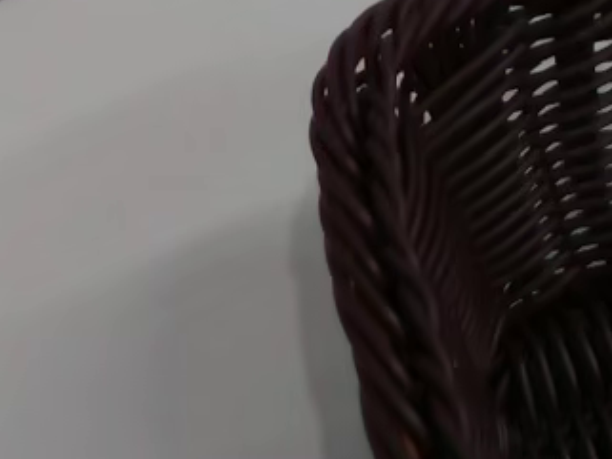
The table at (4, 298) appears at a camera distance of 42 cm.
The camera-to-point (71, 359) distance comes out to 40 cm.
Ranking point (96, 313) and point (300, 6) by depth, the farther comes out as point (300, 6).
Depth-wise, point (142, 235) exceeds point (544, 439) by 6 cm.
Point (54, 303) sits 41 cm from the camera.
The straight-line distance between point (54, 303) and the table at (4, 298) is 2 cm.
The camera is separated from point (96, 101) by 46 cm.
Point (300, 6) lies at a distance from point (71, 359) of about 17 cm.
